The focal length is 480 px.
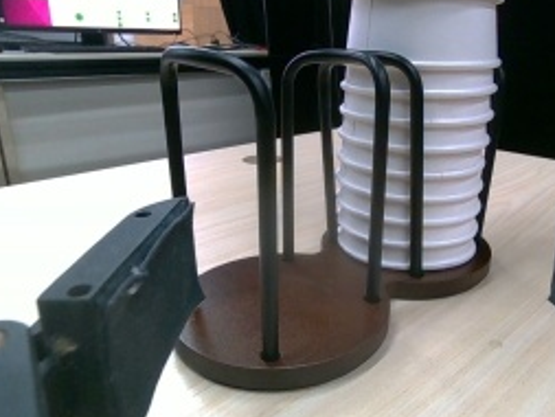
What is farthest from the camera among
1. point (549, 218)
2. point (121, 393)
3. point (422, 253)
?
point (549, 218)

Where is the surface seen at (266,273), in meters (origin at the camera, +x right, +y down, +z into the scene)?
(-0.004, 0.024, 0.182)

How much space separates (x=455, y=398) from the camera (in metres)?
0.186

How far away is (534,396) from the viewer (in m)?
0.184

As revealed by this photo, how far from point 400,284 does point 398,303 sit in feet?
0.035

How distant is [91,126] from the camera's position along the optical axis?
150.3cm

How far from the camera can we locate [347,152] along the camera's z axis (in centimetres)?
26.8

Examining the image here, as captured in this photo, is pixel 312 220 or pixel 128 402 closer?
pixel 128 402

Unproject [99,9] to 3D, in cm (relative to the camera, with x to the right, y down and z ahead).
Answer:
(-61.0, -68.9, 169.7)

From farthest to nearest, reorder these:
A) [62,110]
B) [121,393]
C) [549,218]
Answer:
[62,110], [549,218], [121,393]

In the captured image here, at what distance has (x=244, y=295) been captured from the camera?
24.7 centimetres

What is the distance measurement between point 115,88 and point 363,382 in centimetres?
148.6

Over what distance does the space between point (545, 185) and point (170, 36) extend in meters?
1.758

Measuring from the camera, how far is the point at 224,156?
22.99 inches

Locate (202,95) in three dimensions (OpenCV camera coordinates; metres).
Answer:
(-0.269, -0.417, 1.782)

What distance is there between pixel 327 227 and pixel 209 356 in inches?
4.98

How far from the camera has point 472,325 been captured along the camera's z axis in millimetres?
230

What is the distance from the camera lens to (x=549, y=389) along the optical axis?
0.610 ft

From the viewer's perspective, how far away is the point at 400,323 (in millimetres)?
236

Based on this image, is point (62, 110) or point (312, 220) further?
point (62, 110)

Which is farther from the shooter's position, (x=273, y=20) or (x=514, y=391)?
(x=273, y=20)

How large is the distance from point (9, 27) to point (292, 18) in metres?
0.888

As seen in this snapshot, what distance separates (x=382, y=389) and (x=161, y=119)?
156.0cm
